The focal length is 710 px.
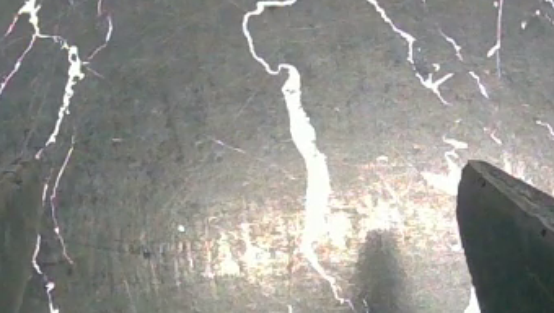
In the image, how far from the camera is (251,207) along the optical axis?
18.2 cm

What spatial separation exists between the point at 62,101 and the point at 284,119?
5.9 centimetres

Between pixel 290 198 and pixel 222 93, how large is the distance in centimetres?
3.3

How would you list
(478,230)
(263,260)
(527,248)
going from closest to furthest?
(527,248) → (478,230) → (263,260)

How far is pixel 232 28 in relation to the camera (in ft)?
0.636

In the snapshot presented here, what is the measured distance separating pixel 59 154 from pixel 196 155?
0.035 meters

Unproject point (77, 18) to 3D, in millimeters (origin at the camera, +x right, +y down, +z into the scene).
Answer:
(-55, -38, 190)

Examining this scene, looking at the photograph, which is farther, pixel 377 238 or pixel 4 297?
pixel 377 238

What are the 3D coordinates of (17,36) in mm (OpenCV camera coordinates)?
(-71, -32, 187)

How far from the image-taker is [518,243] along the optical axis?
120mm

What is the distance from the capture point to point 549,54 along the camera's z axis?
20.2 centimetres

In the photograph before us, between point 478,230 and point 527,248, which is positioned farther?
point 478,230

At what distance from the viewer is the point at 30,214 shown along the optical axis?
0.476 feet

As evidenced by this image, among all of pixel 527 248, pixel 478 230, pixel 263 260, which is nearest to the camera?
pixel 527 248

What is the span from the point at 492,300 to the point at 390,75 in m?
0.079

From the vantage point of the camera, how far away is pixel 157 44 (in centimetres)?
19.0

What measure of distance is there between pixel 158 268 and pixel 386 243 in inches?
2.28

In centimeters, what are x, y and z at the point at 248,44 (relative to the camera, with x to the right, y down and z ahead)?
(-0.8, -3.1, 19.3)

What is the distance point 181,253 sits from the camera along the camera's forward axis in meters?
0.177

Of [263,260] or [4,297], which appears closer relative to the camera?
[4,297]

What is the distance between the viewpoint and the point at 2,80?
0.183 metres

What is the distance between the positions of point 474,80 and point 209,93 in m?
0.074

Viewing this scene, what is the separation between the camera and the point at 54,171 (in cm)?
17.9
